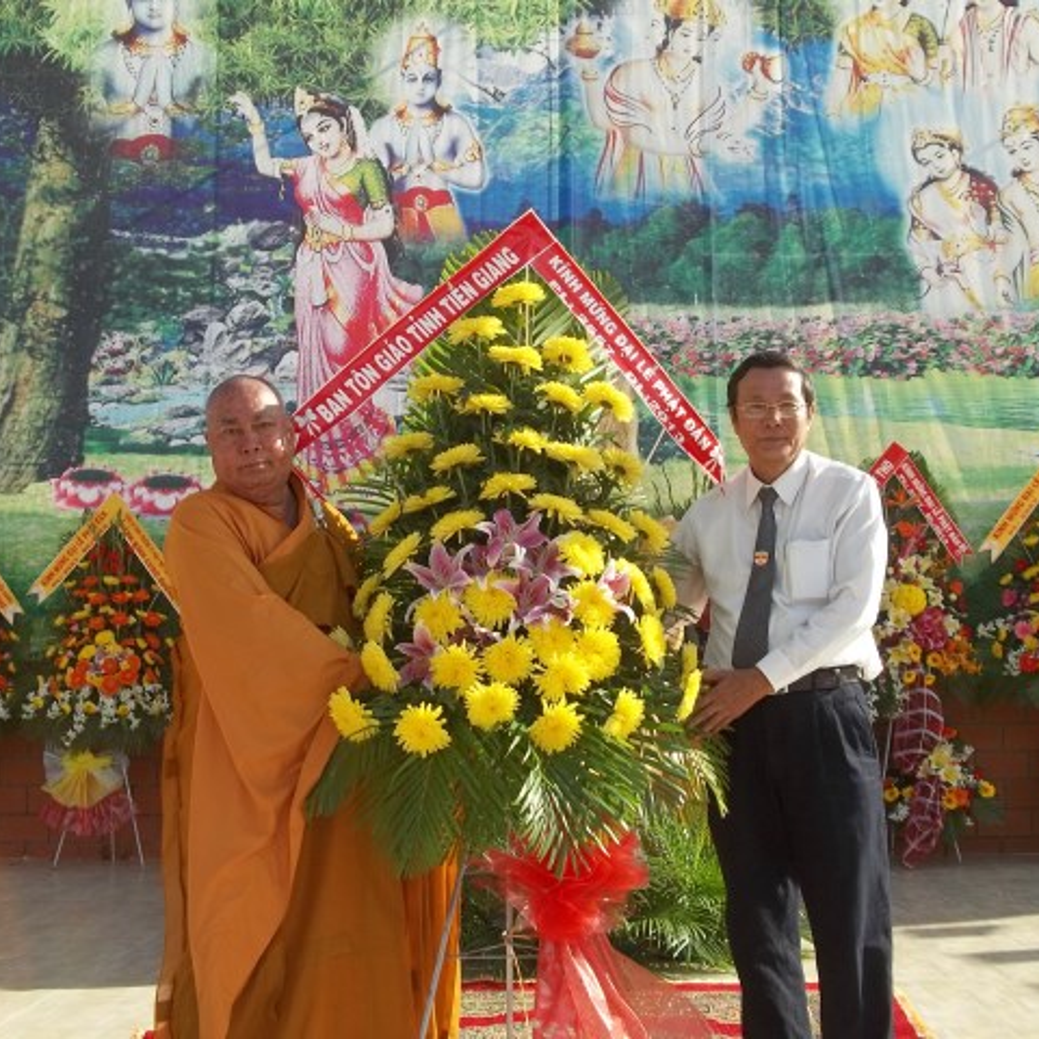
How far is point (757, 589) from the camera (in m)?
2.71
